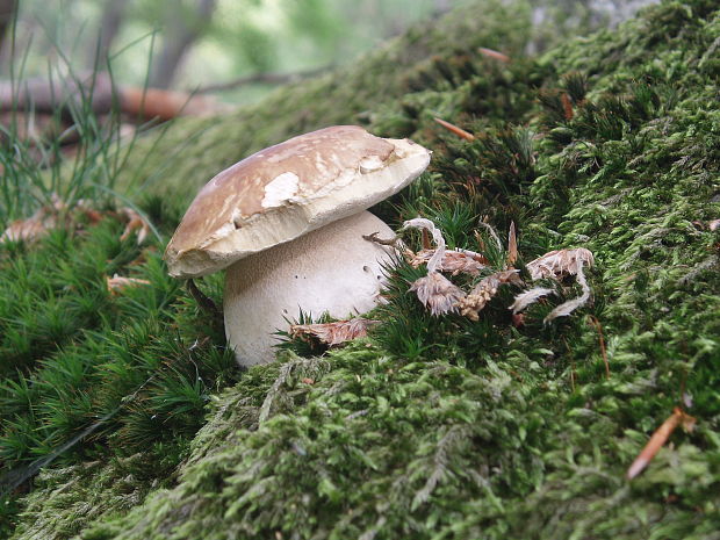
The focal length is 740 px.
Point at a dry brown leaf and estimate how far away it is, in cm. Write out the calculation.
Location: (333, 330)
Edges: (290, 333), (379, 323)
Size in pixels = sqrt((379 - 290)^2 + (333 - 323)^2) = 90 px
Real size: about 3.1 cm
Distance from the camera = focal length * real size / size in pixels = 740 * 3.1 / 90 = 25.5 cm
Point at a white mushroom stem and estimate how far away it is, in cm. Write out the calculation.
Location: (303, 283)
Edges: (225, 328), (391, 234)
Size in pixels = sqrt((391 - 225)^2 + (328 - 234)^2) = 191 px
Real size: about 7.0 cm
Distance from the camera = focal length * real size / size in pixels = 740 * 7.0 / 191 = 27.1 cm
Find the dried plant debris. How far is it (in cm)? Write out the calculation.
Location: (434, 280)
Edges: (422, 217), (443, 314)
Size in pixels = sqrt((443 - 422)^2 + (314 - 217)^2) = 99 px
Real size: about 3.2 cm
Distance from the camera = focal length * real size / size in pixels = 740 * 3.2 / 99 = 23.9 cm
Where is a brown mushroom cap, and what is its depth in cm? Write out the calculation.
Location: (288, 195)
Edges: (165, 251), (411, 142)
Size in pixels = sqrt((411 - 165)^2 + (251 - 142)^2) = 269 px
Real size: about 9.2 cm
Distance from the camera = focal length * real size / size in pixels = 740 * 9.2 / 269 = 25.3 cm
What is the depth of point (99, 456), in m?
0.269
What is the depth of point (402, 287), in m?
0.254
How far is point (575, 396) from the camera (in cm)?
21.6
